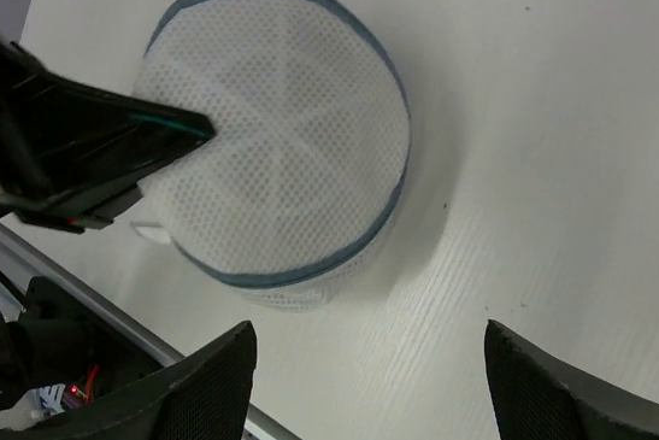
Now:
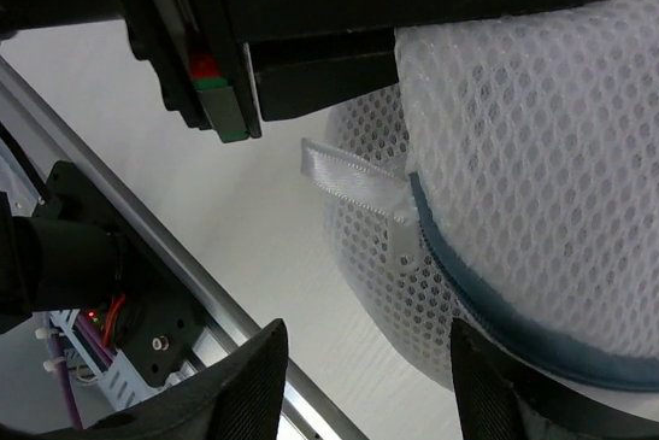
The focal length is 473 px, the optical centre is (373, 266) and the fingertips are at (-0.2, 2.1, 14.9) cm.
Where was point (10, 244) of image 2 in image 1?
[11, 339]
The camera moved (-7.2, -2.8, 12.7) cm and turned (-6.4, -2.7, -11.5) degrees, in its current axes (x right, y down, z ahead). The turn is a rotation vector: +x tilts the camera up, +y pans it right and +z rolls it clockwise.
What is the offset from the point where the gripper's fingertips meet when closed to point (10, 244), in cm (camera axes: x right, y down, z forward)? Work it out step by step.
Same point in image 1: (11, 339)
Lens distortion: too large to triangulate
Depth ≈ 25.9 cm
Right of the camera ≈ -20.2 cm
Down from the camera ≈ -1.2 cm
Offset = (right, down, depth) - fingertips = (-20.2, -1.2, 25.9) - (-0.2, 2.1, 14.9) = (-20.0, -3.3, 11.0) cm
Would closing now pinch that exact spot? no
